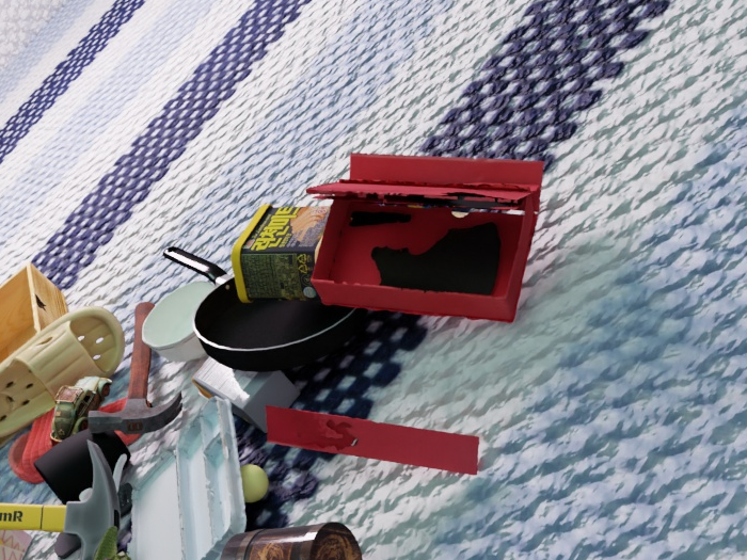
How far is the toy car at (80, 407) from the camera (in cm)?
125.6
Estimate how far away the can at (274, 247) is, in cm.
112.0
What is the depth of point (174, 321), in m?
1.240
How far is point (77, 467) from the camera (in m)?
1.149
